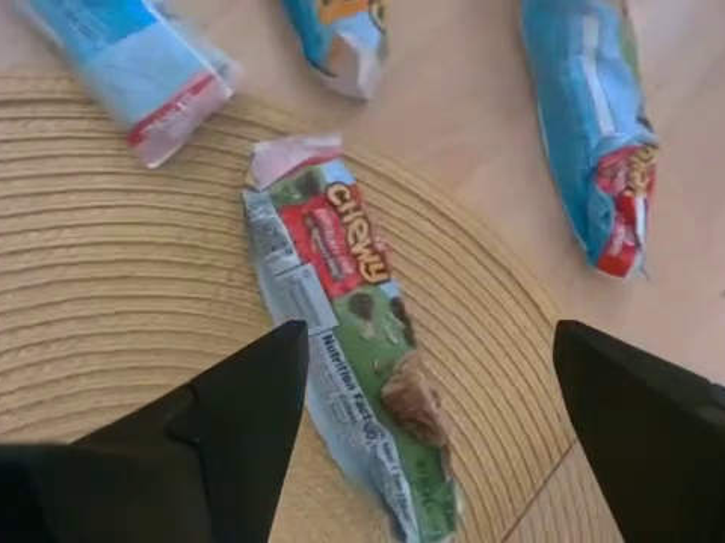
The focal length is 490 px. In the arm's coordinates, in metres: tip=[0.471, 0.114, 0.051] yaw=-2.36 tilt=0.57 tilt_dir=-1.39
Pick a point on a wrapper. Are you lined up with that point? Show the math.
Wrapper: at (328, 285)
Spot straight below the gripper: (382, 346)
Error right in the picture ≈ -0.015 m
Error up in the picture ≈ 0.016 m
Picture right, in the arm's axes = (cos(yaw), sin(yaw)) = (cos(-2.36), sin(-2.36)) = (-0.710, -0.704)
Picture up, in the arm's axes = (-sin(yaw), cos(yaw)) = (0.704, -0.710)
Move = error right × picture right + error up × picture up = -0.015 × (-0.710, -0.704) + 0.016 × (0.704, -0.710) = (0.022, -0.001) m
Goal = tip + move = (0.471, 0.114) + (0.022, -0.001) = (0.493, 0.113) m
Length of the move = √(0.022² + (-0.001)²) = 0.022 m
Lined up (within 0.02 m)? 0.022 ≥ 0.02, so no
